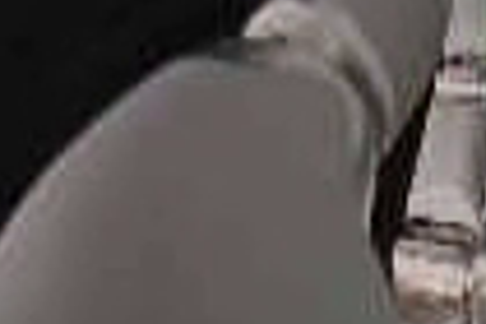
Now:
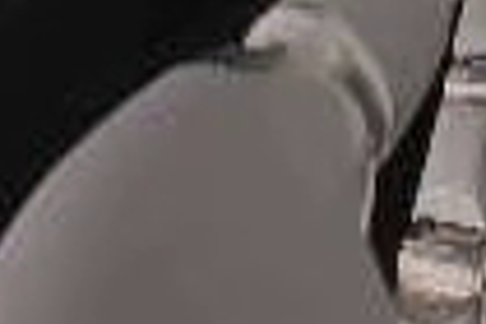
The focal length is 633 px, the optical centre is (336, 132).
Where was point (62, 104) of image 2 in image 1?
[39, 89]
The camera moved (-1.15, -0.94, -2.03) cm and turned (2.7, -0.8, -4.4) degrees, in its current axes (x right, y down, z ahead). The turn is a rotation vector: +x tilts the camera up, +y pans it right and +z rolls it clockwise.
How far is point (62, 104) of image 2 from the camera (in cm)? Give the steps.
Same point in image 1: (39, 89)
Lens distortion: too large to triangulate
Depth by eye ≈ 101.6 cm
